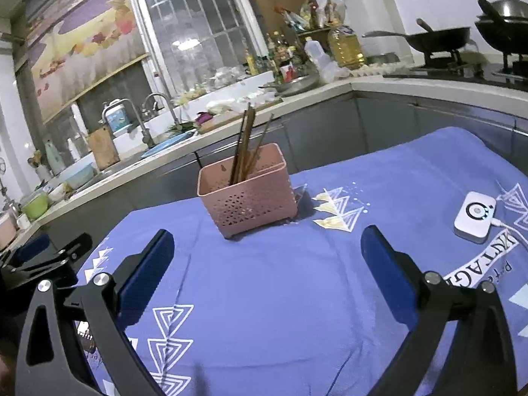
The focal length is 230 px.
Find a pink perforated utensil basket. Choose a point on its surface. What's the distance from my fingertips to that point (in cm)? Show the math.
Where the fingertips would meet: at (268, 230), depth ≈ 12.9 cm
Pink perforated utensil basket: at (255, 202), depth ≈ 40.6 cm
Forward = object depth - fingertip depth = 40.6 - 12.9 = 27.7 cm
Right of the fingertips ≈ -2.2 cm
Down from the fingertips ≈ 2.7 cm
Distance = sqrt(forward^2 + right^2 + down^2) = sqrt(27.7^2 + (-2.2)^2 + 2.7^2) = 27.9 cm
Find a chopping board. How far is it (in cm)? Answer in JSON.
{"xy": [100, 141], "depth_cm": 125.8}
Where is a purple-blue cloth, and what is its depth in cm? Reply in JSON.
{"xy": [282, 311], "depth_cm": 25.9}
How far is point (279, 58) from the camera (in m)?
1.40
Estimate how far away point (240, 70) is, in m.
1.42
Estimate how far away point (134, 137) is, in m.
1.32
